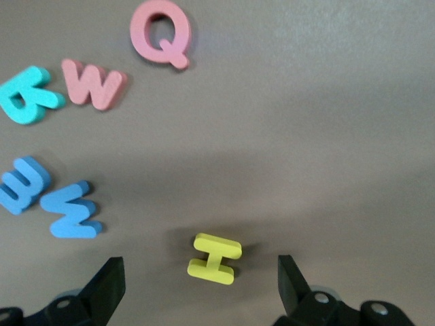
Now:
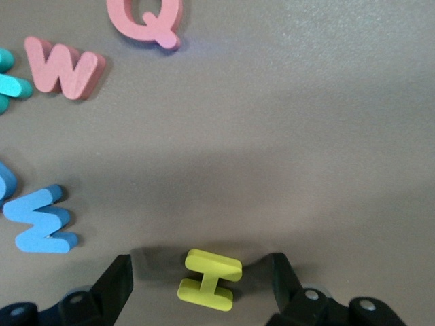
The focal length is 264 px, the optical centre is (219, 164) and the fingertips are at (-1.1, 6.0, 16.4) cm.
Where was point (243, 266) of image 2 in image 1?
[242, 246]
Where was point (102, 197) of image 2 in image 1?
[123, 191]
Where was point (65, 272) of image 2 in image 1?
[92, 254]
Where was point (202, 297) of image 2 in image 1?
[208, 273]
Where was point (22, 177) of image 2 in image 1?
[55, 174]
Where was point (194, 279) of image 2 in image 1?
[201, 258]
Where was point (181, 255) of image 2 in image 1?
[190, 238]
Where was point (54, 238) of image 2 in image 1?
[82, 225]
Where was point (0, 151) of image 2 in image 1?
[37, 152]
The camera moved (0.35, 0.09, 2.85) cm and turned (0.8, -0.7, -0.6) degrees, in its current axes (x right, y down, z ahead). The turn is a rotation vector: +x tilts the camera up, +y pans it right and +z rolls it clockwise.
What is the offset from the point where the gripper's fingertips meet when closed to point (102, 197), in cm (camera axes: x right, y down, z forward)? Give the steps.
Same point in image 1: (123, 191)
Lens distortion: small
Corrected for the turn = (123, 191) rotated by (-0.8, 0.7, 0.6) degrees = (126, 194)
Shift in x = 126 - 102 = 24 px
Pixels from centre = 126 - 219 = -93 px
Depth = (focal length * move right - pixels from centre * move ahead) / shift = (264 * 0.35 - (-93) * 2.85) / 24 = (92.4 - (-265.05)) / 24 = 357.45 / 24 = 14.9 cm
Right of the camera = (x - centre x) * depth / focal length = (102 - 219) * 14.9 / 264 = -6.6 cm
Down from the camera = (y - centre y) * depth / focal length = (197 - 164) * 14.9 / 264 = 1.9 cm
Offset = (right, down, depth) - fingertips = (-6.6, 1.9, 14.9) - (-1.1, 6.0, 16.4) = (-5.5, -4.1, -1.5) cm
If I closed now, would that point be between the fingertips? no
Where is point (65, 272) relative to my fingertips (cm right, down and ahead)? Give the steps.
Same point in image 1: (92, 254)
Lens distortion: small
Corrected for the turn = (92, 254) rotated by (-0.8, 0.7, 0.6) degrees = (94, 256)
Shift in x = 94 - 65 = 29 px
Pixels from centre = 94 - 219 = -125 px
Depth = (focal length * move right - pixels from centre * move ahead) / shift = (264 * 0.35 - (-125) * 2.85) / 29 = (92.4 - (-356.25)) / 29 = 448.65 / 29 = 15.5 cm
Right of the camera ~ -9.2 cm
Down from the camera ~ 6.4 cm
Offset = (right, down, depth) - fingertips = (-9.2, 6.4, 15.5) - (-1.1, 6.0, 16.4) = (-8.1, 0.4, -0.9) cm
If I closed now, would that point be between the fingertips? no
